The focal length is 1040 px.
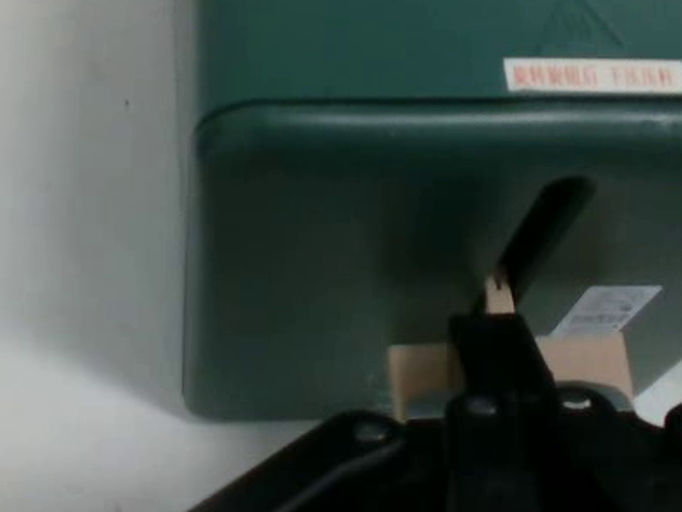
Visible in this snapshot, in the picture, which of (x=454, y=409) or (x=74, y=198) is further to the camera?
(x=74, y=198)

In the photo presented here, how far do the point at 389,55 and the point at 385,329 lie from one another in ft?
0.270

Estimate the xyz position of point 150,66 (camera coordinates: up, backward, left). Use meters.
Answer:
(0.064, -0.350, 0.064)

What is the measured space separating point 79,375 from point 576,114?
0.603 ft

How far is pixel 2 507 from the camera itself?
0.282 m

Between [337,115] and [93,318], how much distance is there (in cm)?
16.8

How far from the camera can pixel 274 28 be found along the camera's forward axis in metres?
0.167

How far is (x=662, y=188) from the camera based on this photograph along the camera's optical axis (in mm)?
182

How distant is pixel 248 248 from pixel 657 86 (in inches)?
2.99

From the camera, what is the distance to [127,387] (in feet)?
0.987

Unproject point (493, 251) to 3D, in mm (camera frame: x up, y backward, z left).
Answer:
(1, -200, -29)

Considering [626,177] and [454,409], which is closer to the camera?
[454,409]

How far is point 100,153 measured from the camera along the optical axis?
1.093 feet

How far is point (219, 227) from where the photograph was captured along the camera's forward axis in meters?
0.182

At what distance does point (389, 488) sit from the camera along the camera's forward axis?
0.455 feet

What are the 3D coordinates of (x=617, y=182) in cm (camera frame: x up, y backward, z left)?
(1.2, -17.8, -4.7)

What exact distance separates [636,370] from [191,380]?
11.6cm

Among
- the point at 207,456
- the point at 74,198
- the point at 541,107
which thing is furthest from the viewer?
the point at 74,198

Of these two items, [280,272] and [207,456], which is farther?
[207,456]

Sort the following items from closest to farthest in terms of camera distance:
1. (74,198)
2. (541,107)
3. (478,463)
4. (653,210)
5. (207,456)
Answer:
(478,463) < (541,107) < (653,210) < (207,456) < (74,198)

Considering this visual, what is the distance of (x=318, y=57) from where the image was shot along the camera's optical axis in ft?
0.544

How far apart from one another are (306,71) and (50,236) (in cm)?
17.7

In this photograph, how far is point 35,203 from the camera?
0.322 metres
